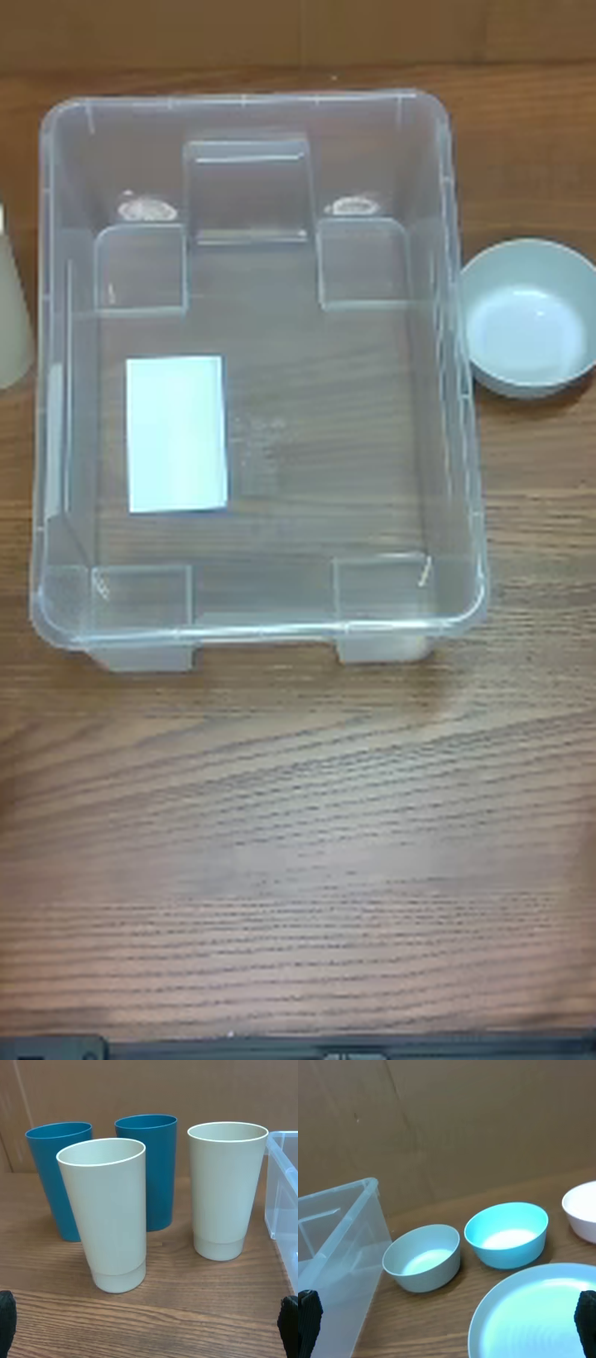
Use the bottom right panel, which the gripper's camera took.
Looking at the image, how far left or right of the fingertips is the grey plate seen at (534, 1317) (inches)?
4 inches right

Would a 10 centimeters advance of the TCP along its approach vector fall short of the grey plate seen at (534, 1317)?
yes

